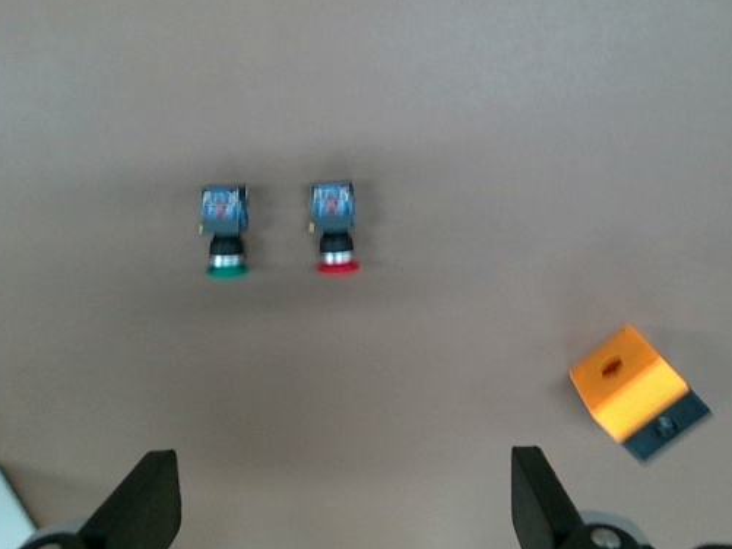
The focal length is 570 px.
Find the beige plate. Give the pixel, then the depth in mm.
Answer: I can't find the beige plate in this picture.
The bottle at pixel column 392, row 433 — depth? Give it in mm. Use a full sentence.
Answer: I can't answer that: there isn't a bottle in the photo.
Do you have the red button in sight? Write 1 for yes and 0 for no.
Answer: 1
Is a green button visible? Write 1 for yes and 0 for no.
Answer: 1
